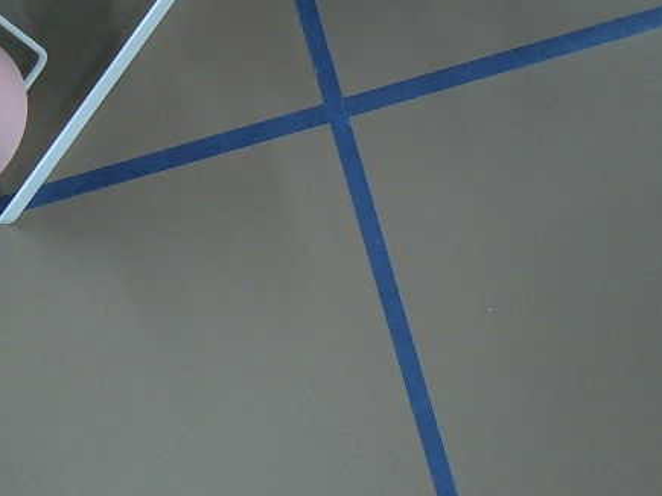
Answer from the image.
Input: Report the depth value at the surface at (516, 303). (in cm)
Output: About 34.5 cm.
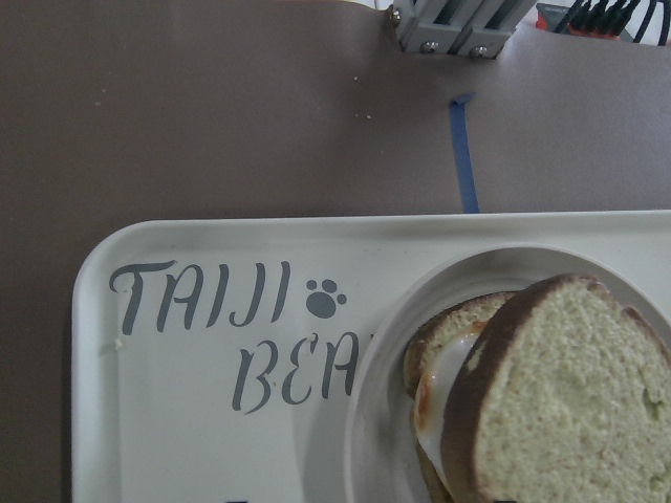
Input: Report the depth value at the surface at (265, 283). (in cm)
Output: About 24.2 cm.
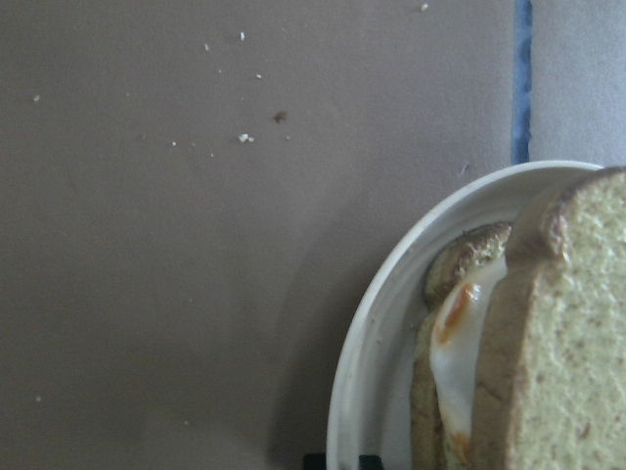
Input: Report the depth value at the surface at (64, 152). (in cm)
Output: About 14.9 cm.
